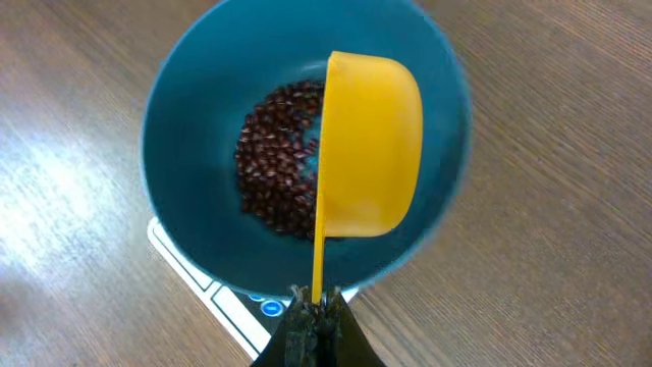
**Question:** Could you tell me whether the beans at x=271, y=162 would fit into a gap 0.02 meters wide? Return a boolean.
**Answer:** False

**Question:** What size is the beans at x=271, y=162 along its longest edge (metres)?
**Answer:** 0.101

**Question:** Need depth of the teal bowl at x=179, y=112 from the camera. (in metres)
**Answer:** 0.197

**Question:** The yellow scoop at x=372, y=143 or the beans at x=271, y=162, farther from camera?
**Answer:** beans

